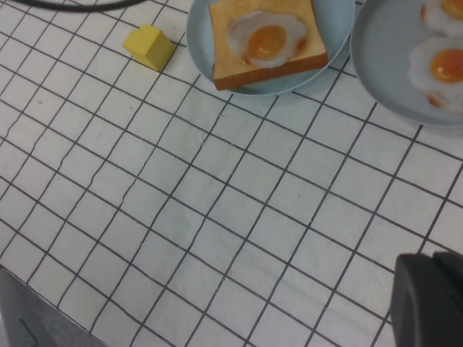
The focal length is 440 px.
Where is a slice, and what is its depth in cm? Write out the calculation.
Pixel: (235, 73)
Edge pixels: (214, 46), (316, 26)
Span in the image = sqrt((316 - 214)^2 + (46 - 26)^2) = 104 px
Physical span ≈ 10.9 cm
Distance = focal length * physical span / span in the image = 440 * 10.9 / 104 = 46.1 cm
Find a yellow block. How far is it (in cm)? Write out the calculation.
Pixel: (147, 44)
Edge pixels: (130, 33), (167, 58)
Span in the image = sqrt((167 - 130)^2 + (58 - 33)^2) = 45 px
Physical span ≈ 4.9 cm
Distance = focal length * physical span / span in the image = 440 * 4.9 / 45 = 47.9 cm
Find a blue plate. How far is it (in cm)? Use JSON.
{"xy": [333, 18], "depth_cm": 47.2}
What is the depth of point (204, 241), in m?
0.44
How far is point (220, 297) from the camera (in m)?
0.42
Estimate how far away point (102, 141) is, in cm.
50.9
